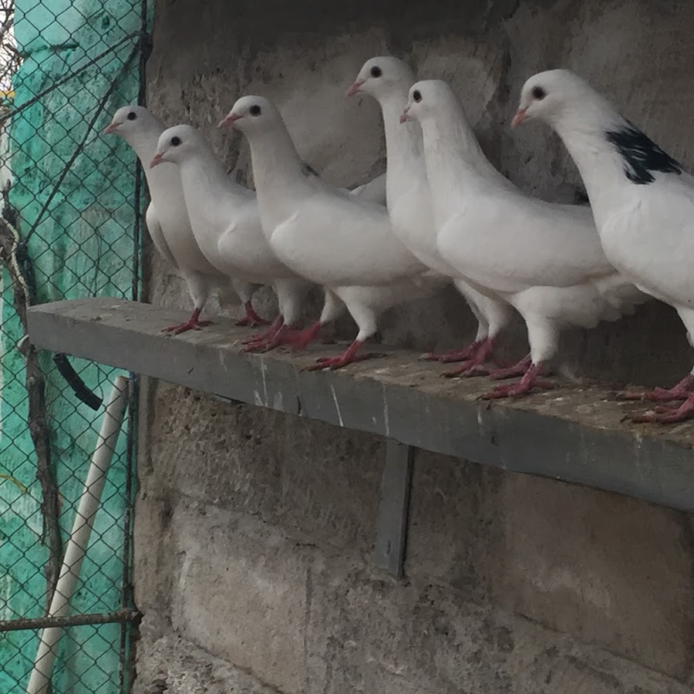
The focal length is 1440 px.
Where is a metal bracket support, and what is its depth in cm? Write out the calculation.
Position in the image: (394, 508)
Edges: (389, 573), (400, 443)
Span in the image = sqrt((400 - 389)**2 + (573 - 443)**2) = 130 px
Physical span ~ 12.2 cm
Depth = focal length * physical span / span in the image = 1440 * 12.2 / 130 = 135.1 cm
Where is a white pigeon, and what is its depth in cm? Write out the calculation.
Position in the image: (419, 203)
Edges: (370, 60), (481, 370)
Span in the image = sqrt((481 - 370)**2 + (370 - 60)**2) = 329 px
Physical span ~ 26.2 cm
Depth = focal length * physical span / span in the image = 1440 * 26.2 / 329 = 114.7 cm
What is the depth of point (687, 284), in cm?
91.2
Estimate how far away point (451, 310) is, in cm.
128.6
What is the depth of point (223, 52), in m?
1.550
